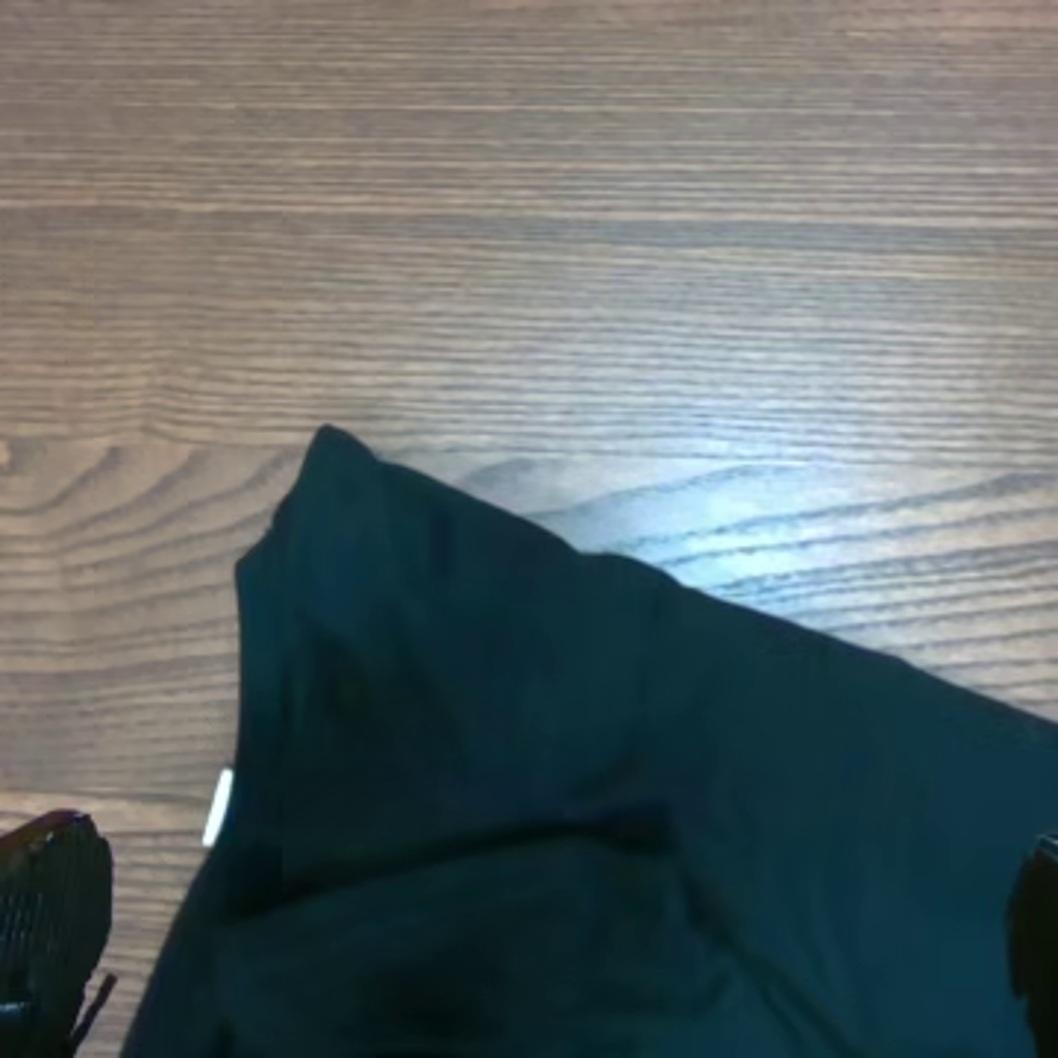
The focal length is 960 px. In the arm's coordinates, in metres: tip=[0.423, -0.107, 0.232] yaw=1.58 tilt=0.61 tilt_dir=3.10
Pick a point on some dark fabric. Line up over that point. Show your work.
Dark fabric: at (515, 700)
Going straight down, the gripper lands at: (537, 738)
Gap right in the picture ~ -0.007 m
Gap up in the picture ~ 0.012 m
Picture right, in the arm's axes = (cos(yaw), sin(yaw)) = (cos(1.58), sin(1.58)) = (-0.009, 1.000)
Picture up, in the arm's axes = (-sin(yaw), cos(yaw)) = (-1.000, -0.009)
Move = gap right * picture right + gap up * picture up = -0.007 * (-0.009, 1.000) + 0.012 * (-1.000, -0.009) = (-0.012, -0.007) m
Goal = tip + move = (0.423, -0.107) + (-0.012, -0.007) = (0.411, -0.114) m
Distance to move = sqrt((-0.012)**2 + (-0.007)**2) = 0.014 m
Lined up already (within 0.02 m)? 0.014 < 0.02, so yes
